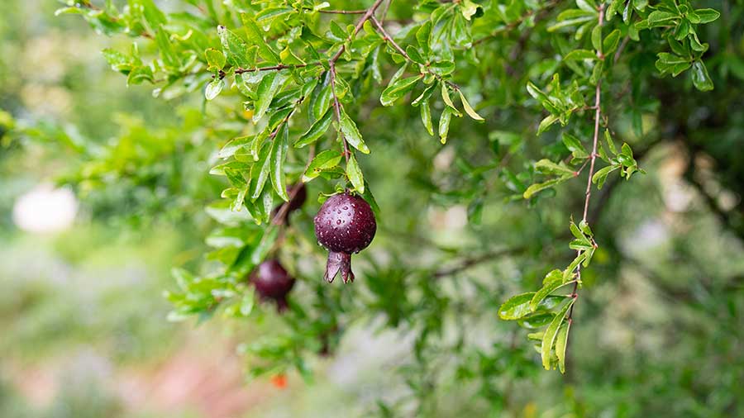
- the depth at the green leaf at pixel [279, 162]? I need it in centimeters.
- 57.6 cm
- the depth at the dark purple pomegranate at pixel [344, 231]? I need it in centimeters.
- 56.0 cm
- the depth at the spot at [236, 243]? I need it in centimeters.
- 75.0 cm
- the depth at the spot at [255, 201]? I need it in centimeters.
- 59.2 cm
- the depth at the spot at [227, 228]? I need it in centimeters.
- 75.4 cm
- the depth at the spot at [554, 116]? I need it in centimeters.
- 60.9 cm
